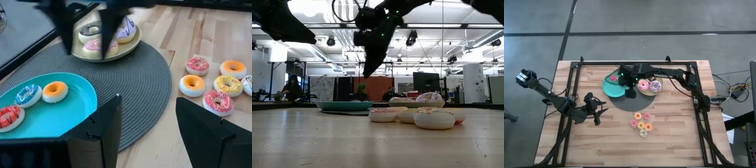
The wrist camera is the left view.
### How far am I from the red donut at [7, 117], measured at the fingertips?
[A] 6 inches
[B] 11 inches
[B] 11 inches

### Would the gripper still be short of the blue donut at [27, 94] after advancing 5 inches in the direction it points?
[A] Yes
[B] No
[A] Yes

### Tell me whether the orange donut at [53, 90] is left or right of the end effector.
[A] left
[B] right
[A] left

### Could you estimate how far the orange donut at [53, 90] is from the camera?
[A] 46 inches
[B] 13 inches
[C] 25 inches
[B] 13 inches

### Where does the blue donut at [27, 94] sit laterally compared with the fingertips?
[A] 8 inches to the right
[B] 8 inches to the left
[B] 8 inches to the left

